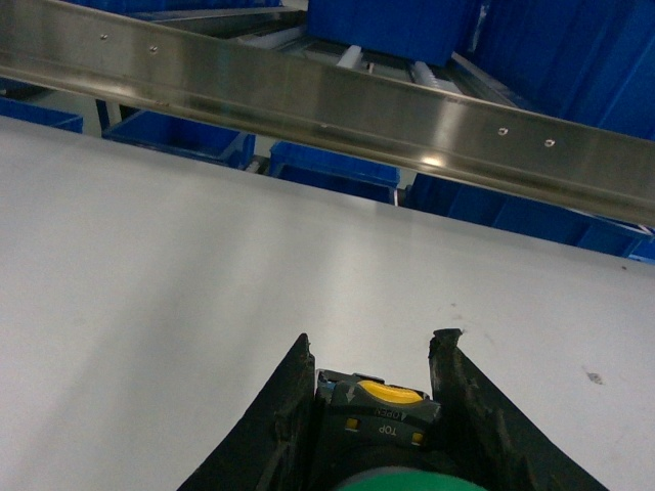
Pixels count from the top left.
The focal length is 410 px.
Looking at this photo, what's the depth of the surface at <105, 398>, in mm? Digits only. Answer: 318
The surface at <531, 460> — depth, in mm? Digits only. Answer: 63
What's the range from the camera to the surface at <585, 359>, in mm? Digits only. Answer: 445
How much more depth does the surface at <209, 227> have than the surface at <522, 443>, in mm? Digits only. Answer: 420
